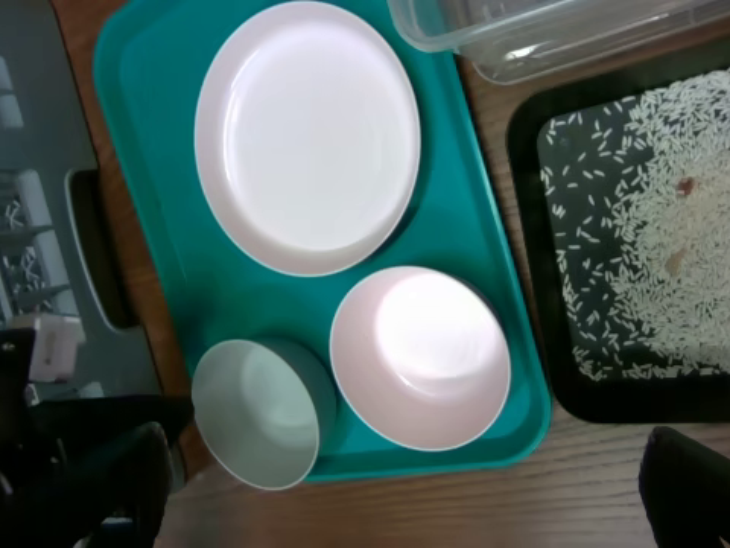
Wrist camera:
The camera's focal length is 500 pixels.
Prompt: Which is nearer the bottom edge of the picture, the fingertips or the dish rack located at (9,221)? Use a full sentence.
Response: The fingertips are nearer the bottom of the picture than the dish rack located at (9,221).

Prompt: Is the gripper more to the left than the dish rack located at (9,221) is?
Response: no

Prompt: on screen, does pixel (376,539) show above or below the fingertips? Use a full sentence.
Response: Pixel (376,539) appears below the fingertips in the photo.

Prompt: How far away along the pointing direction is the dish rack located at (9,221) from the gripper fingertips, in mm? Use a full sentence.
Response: Looking down the gripper's axis, the fingertips are behind the dish rack located at (9,221) by 301 mm.

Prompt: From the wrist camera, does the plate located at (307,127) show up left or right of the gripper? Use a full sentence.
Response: Aligning the TCP with the plate located at (307,127) requires a shift to the left.

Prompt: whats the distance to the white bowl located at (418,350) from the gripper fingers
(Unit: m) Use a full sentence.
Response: Measured from the fingertips, the white bowl located at (418,350) is 0.257 m away.

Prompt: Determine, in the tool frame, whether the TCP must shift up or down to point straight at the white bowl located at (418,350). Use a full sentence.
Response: In the tool frame, the vertical direction toward the white bowl located at (418,350) is down.

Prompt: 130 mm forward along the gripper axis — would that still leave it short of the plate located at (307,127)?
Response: yes

